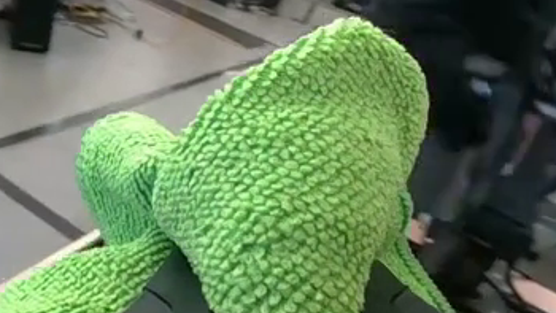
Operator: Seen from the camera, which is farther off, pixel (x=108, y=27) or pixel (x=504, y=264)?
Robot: Pixel (x=108, y=27)
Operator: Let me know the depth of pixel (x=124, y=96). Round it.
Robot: 3.1 m
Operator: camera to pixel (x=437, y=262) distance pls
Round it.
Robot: 0.7 m
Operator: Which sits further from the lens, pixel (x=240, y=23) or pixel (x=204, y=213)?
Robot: Pixel (x=240, y=23)
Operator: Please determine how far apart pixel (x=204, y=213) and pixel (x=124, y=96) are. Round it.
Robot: 3.2 m
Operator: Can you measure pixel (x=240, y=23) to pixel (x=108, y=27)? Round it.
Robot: 1.9 m
